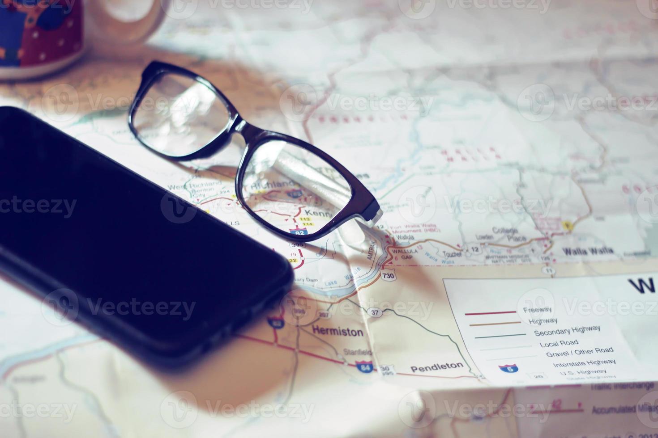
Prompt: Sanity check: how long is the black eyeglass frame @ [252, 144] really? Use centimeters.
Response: 13.2cm.

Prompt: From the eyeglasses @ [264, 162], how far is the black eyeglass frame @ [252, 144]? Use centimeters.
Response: 1.1cm.

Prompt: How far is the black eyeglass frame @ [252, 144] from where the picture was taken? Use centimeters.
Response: 38.4cm.

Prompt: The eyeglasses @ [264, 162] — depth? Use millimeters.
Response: 387mm.

